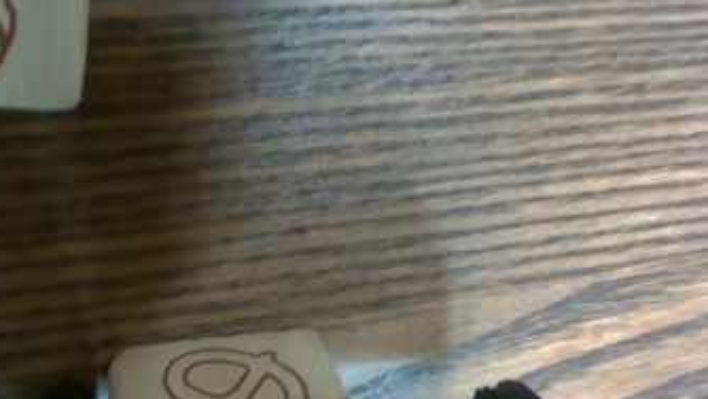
**Determine whether the spot at (1,113) is located at a distance greater than 6.1cm from the camera. Write 1 for yes and 0 for no.**
1

**Determine whether the spot at (87,179) is located at a distance greater than 20cm from the camera. Write 1 for yes and 0 for no.**
0

**Determine whether the spot at (92,58) is located at a distance greater than 20cm from the camera. Write 1 for yes and 0 for no.**
0

**Determine whether the spot at (168,279) is located at a distance greater than 20cm from the camera. Write 1 for yes and 0 for no.**
0

**Determine whether the spot at (268,323) is located at a distance greater than 6cm from the camera. Write 1 for yes and 0 for no.**
1

**Determine whether the spot at (382,136) is located at a distance greater than 4.2cm from the camera. Write 1 for yes and 0 for no.**
1

**Tell me the distance between the camera and the spot at (439,126). Roughly is fine.**
Depth: 10cm.

